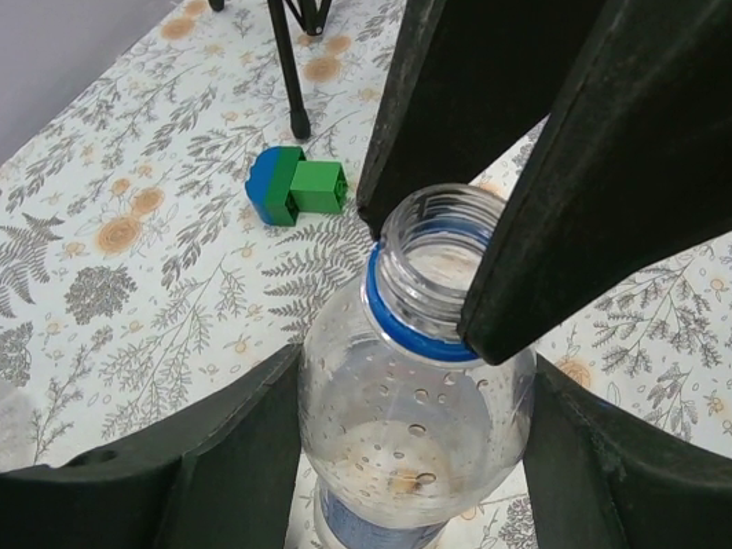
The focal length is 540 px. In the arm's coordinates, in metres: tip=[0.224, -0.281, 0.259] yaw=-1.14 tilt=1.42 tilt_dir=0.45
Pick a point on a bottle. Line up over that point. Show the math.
Bottle: at (414, 429)
Spot straight below the gripper: (412, 359)
Offset right in the image ~ 0.005 m
Offset up in the image ~ -0.028 m
Image right, in the arm's axes = (cos(yaw), sin(yaw)) = (cos(-1.14), sin(-1.14)) = (0.418, -0.909)
Image up, in the arm's axes = (-sin(yaw), cos(yaw)) = (0.909, 0.418)
Move = offset right * image right + offset up * image up = 0.005 * (0.418, -0.909) + (-0.028) * (0.909, 0.418) = (-0.023, -0.016) m
Goal = tip + move = (0.224, -0.281) + (-0.023, -0.016) = (0.201, -0.297) m
Distance to move = sqrt((-0.023)**2 + (-0.016)**2) = 0.028 m
Lined up before the move (within 0.02 m)? 0.028 >= 0.02, so no
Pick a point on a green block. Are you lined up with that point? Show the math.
Green block: at (319, 186)
Spot straight below the gripper: (412, 359)
Offset right in the image ~ -0.098 m
Offset up in the image ~ 0.245 m
Image right, in the arm's axes = (cos(yaw), sin(yaw)) = (cos(-1.14), sin(-1.14)) = (0.418, -0.909)
Image up, in the arm's axes = (-sin(yaw), cos(yaw)) = (0.909, 0.418)
Move = offset right * image right + offset up * image up = -0.098 * (0.418, -0.909) + 0.245 * (0.909, 0.418) = (0.182, 0.191) m
Goal = tip + move = (0.224, -0.281) + (0.182, 0.191) = (0.406, -0.090) m
Distance to move = sqrt(0.182**2 + 0.191**2) = 0.264 m
Lined up (within 0.02 m)? 0.264 >= 0.02, so no
